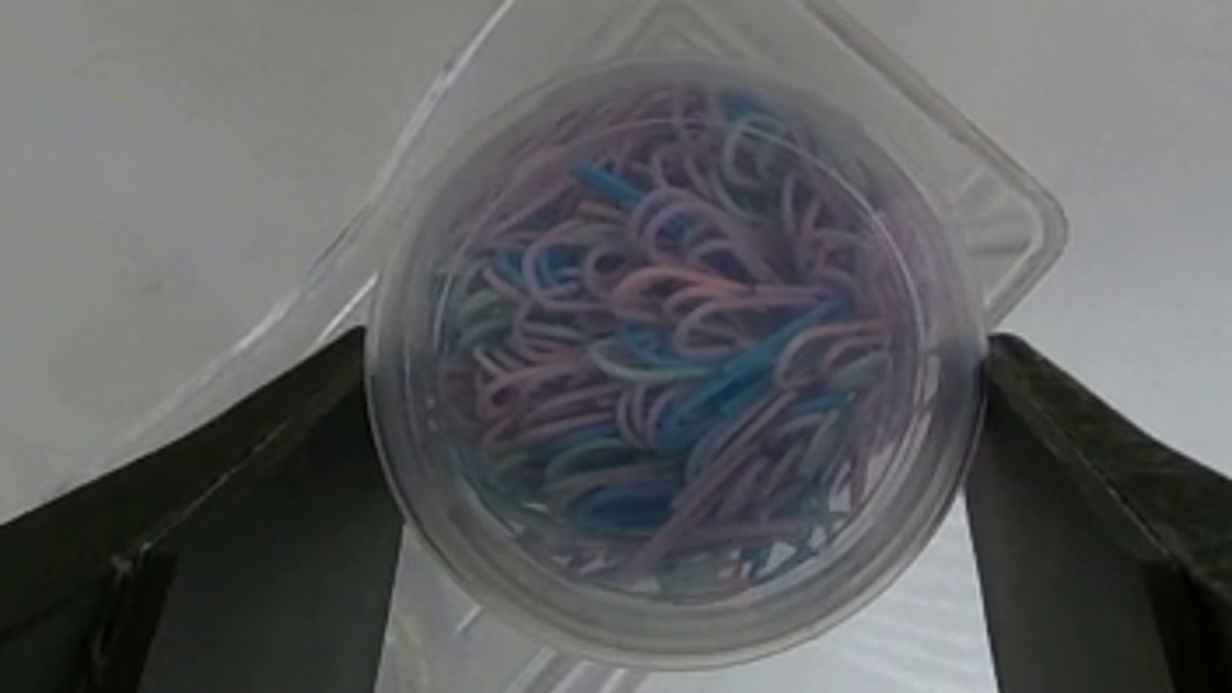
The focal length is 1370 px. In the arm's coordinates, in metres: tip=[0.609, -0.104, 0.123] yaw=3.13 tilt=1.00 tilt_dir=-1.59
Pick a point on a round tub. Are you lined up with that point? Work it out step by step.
Round tub: at (670, 362)
Going straight down, the gripper lands at: (684, 357)
Gap right in the image ≈ -0.001 m
Gap up in the image ≈ -0.001 m
Image right, in the arm's axes = (cos(yaw), sin(yaw)) = (cos(3.13), sin(3.13)) = (-1.000, 0.012)
Image up, in the arm's axes = (-sin(yaw), cos(yaw)) = (-0.012, -1.000)
Move = gap right × image right + gap up × image up = -0.001 × (-1.000, 0.012) + (-0.001) × (-0.012, -1.000) = (0.001, 0.001) m
Target = tip + move = (0.609, -0.104) + (0.001, 0.001) = (0.610, -0.103) m
Length of the move = √(0.001² + 0.001²) = 0.001 m
Lined up (within 0.02 m)? 0.001 < 0.02, so yes
